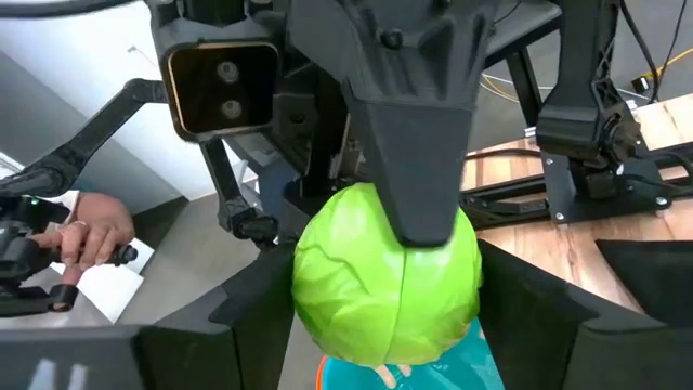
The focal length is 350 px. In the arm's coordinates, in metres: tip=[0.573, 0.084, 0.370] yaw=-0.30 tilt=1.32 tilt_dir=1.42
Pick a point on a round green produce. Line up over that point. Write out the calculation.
Round green produce: pixel (386, 297)
Spot straight below the gripper: (386, 255)
Error right in the picture ≈ 0.005 m
Error up in the picture ≈ -0.025 m
Picture right, in the arm's axes = (cos(yaw), sin(yaw)) = (cos(-0.30), sin(-0.30)) = (0.955, -0.296)
Picture up, in the arm's axes = (-sin(yaw), cos(yaw)) = (0.296, 0.955)
Move = error right × picture right + error up × picture up = 0.005 × (0.955, -0.296) + (-0.025) × (0.296, 0.955) = (-0.003, -0.025) m
Goal = tip + move = (0.573, 0.084) + (-0.003, -0.025) = (0.570, 0.059) m
Distance to move = √((-0.003)² + (-0.025)²) = 0.025 m
Lined up to begin with (within 0.02 m)? 0.025 ≥ 0.02, so no
